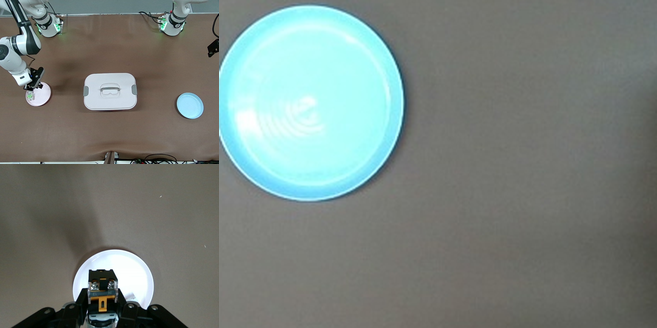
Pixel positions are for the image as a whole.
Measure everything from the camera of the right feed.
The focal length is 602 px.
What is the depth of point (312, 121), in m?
0.592
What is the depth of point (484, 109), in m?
0.584
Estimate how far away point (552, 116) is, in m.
0.579
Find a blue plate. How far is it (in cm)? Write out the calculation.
Position in the image: (311, 104)
Edge pixels: (310, 7), (310, 200)
Apparent span = 200 - 7 = 193 px
True span ≈ 18.5 cm
Distance from the camera = focal length · true span / apparent span = 602 · 18.5 / 193 = 57.7 cm
